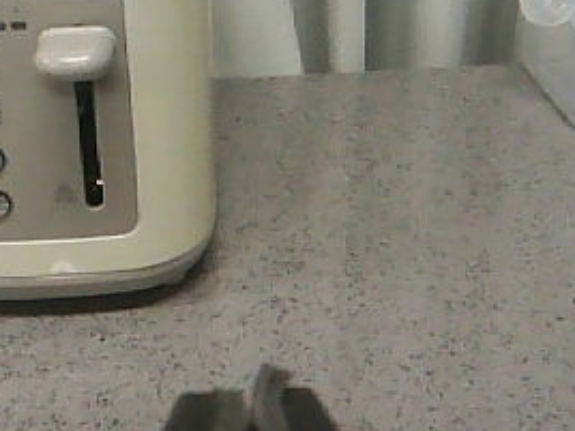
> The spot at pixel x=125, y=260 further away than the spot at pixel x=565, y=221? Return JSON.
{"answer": false}
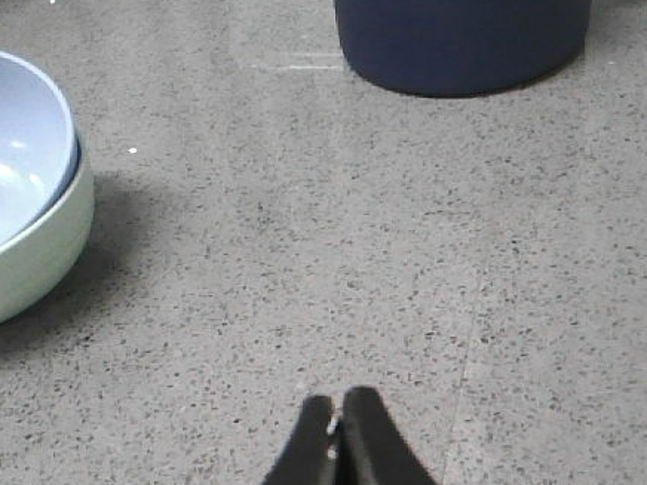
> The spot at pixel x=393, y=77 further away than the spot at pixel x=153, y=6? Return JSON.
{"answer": false}
